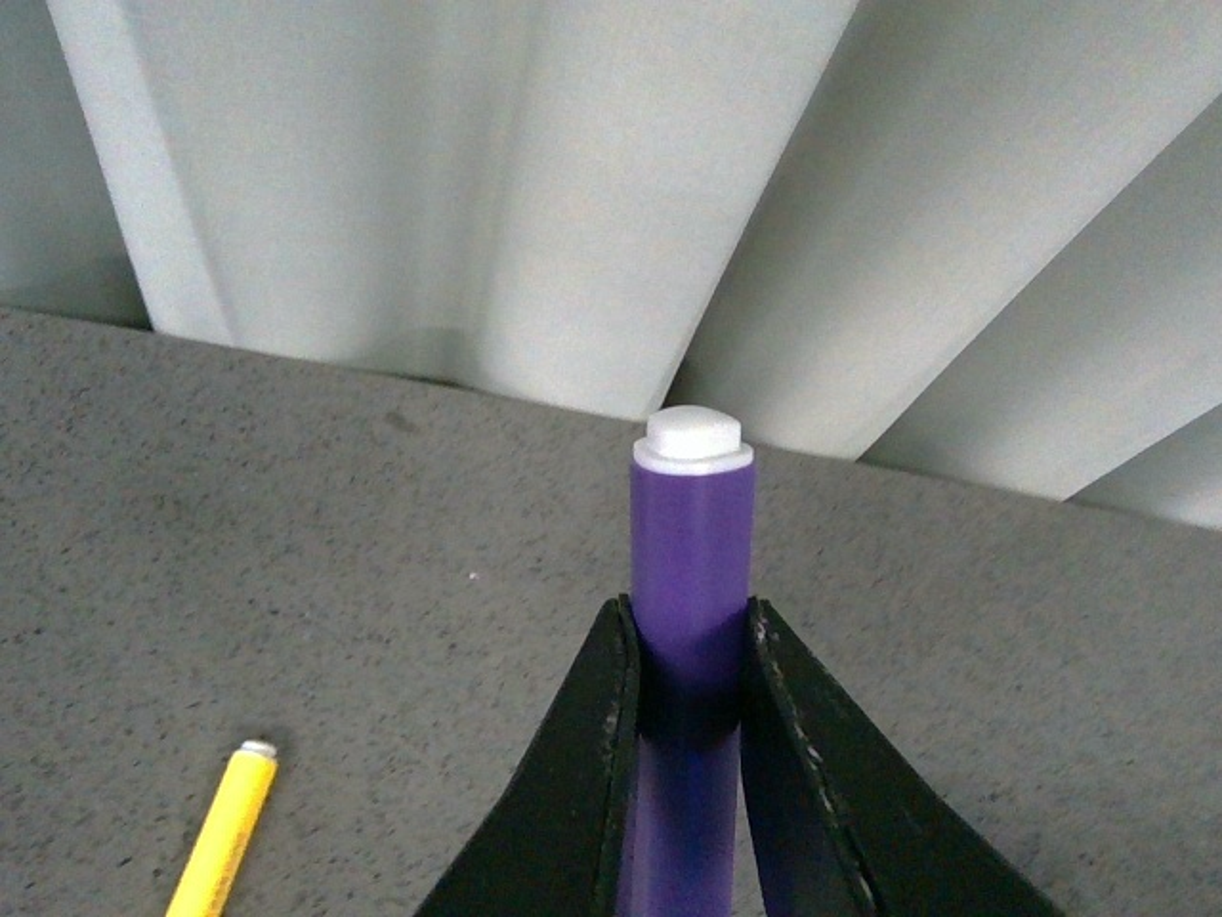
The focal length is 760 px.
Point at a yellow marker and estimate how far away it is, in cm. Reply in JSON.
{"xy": [205, 860], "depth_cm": 24.2}
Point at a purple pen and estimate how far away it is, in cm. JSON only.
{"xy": [694, 467], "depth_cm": 8.7}
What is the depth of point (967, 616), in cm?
40.0
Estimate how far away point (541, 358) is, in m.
0.374
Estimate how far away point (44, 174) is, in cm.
32.3
